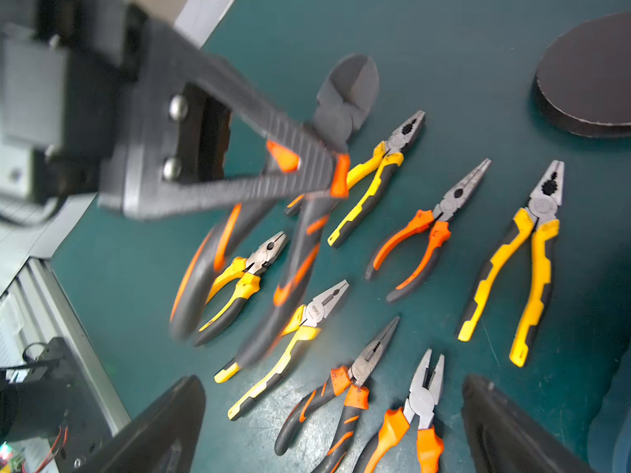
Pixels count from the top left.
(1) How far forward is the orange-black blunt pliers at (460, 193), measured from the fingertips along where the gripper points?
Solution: 0.211 m
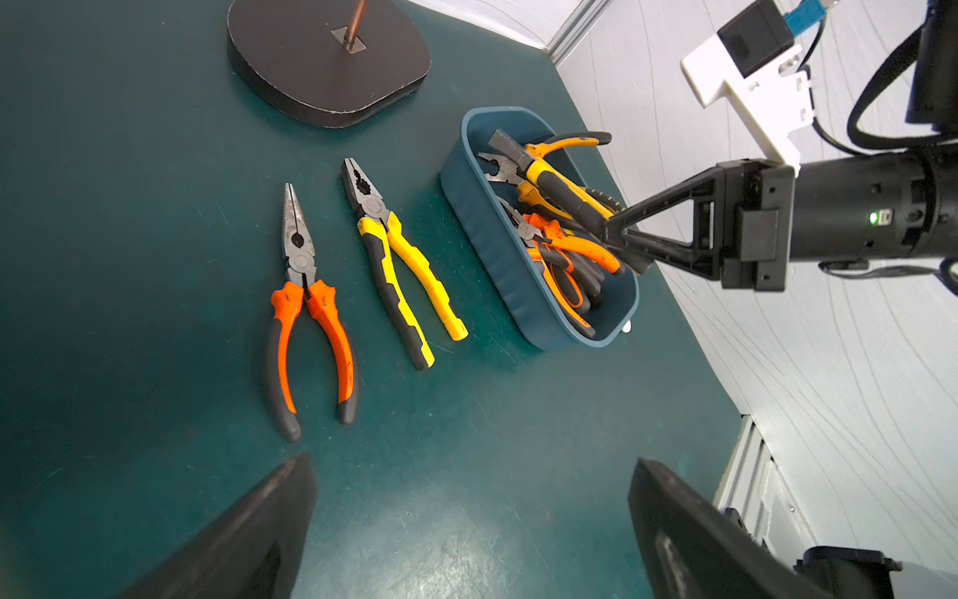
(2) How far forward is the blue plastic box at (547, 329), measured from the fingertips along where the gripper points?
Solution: 0.196 m
